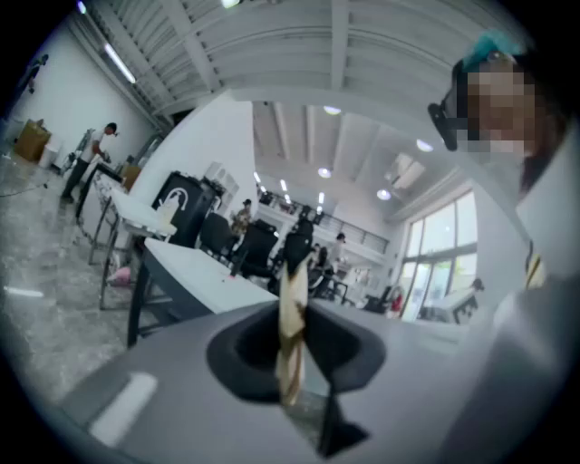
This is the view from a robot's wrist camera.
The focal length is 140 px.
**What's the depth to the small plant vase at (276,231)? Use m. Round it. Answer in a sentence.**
I don't see a small plant vase.

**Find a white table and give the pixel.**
(195,272)

